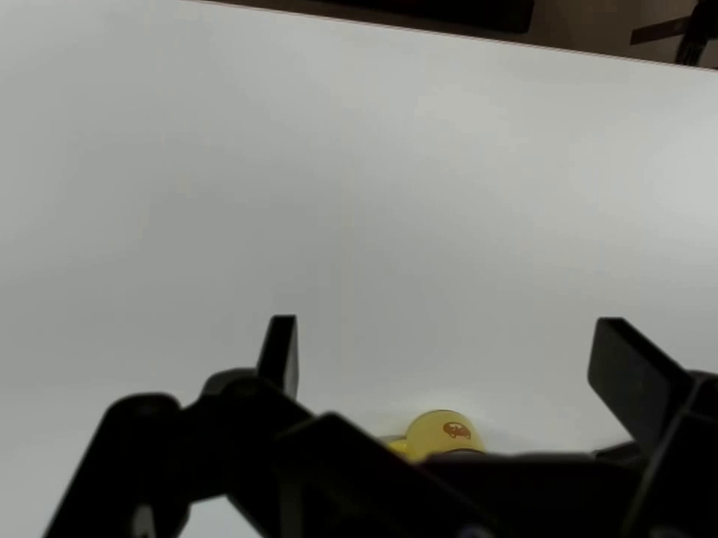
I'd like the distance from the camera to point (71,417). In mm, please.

605 millimetres.

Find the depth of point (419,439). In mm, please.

609 millimetres.

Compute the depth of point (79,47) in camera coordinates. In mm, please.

496 millimetres.

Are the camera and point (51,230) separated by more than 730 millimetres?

No.

